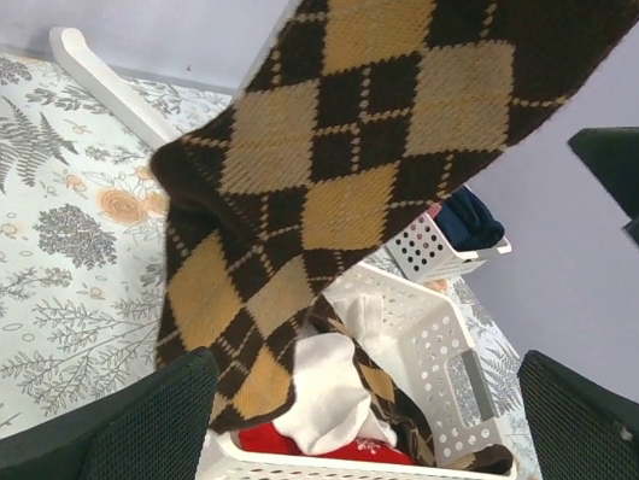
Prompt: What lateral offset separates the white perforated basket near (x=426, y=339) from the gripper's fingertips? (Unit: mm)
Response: 56 millimeters to the right to line up with the white perforated basket near (x=426, y=339).

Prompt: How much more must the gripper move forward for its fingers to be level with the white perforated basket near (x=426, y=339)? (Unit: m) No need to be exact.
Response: 0.25 meters or so.

